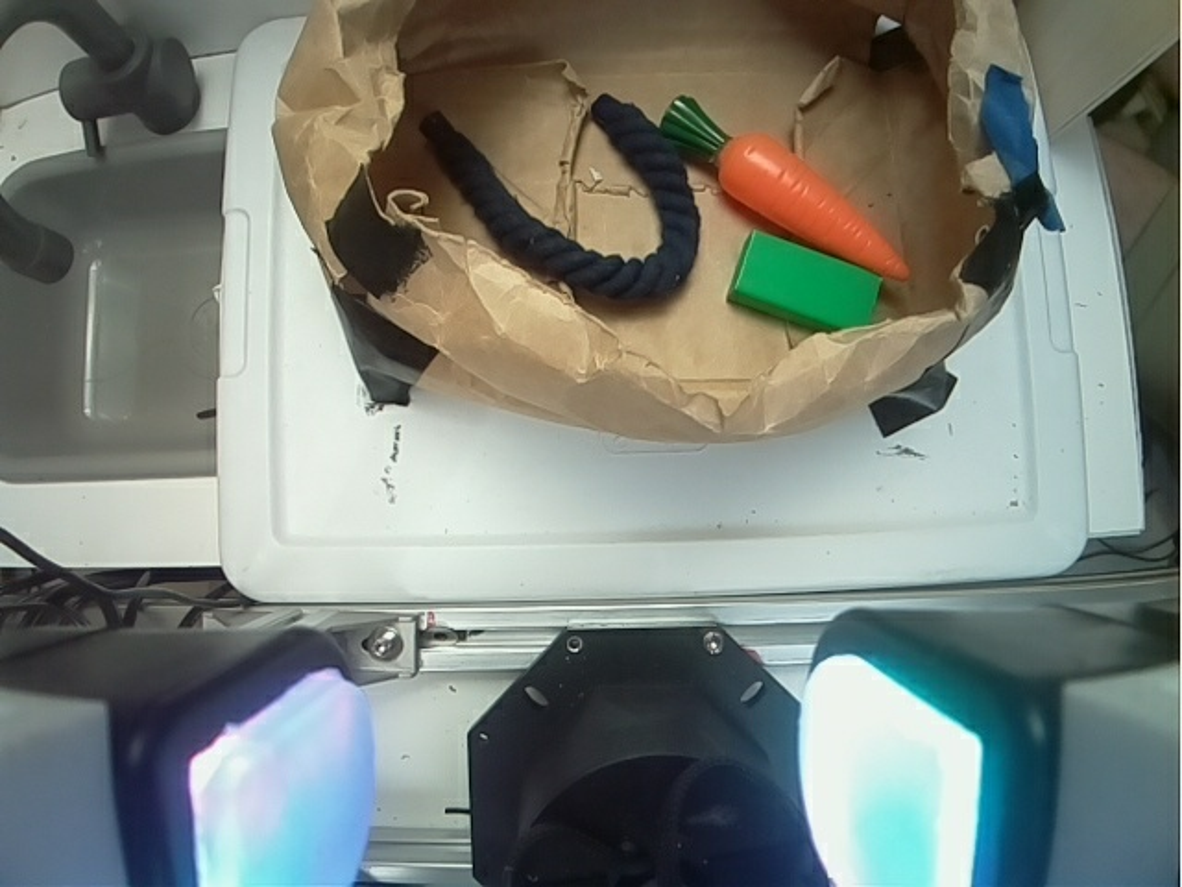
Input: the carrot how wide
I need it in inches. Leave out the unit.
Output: 1.1
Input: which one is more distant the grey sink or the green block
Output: grey sink
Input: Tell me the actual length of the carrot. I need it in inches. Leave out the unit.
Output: 4.8
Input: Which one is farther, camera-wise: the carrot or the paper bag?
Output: carrot
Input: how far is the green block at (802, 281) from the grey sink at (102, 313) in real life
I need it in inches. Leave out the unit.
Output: 15.3
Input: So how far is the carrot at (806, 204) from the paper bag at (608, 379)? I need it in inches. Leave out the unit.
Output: 6.3
